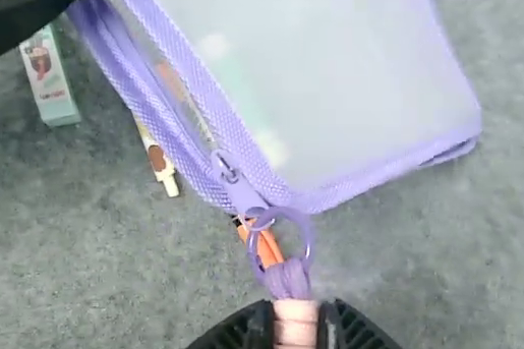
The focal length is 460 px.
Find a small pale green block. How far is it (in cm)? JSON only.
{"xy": [49, 67], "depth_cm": 23.2}
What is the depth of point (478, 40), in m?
0.33
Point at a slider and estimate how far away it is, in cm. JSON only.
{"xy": [231, 181], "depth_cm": 18.4}
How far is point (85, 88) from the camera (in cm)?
25.1
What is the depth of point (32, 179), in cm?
24.1
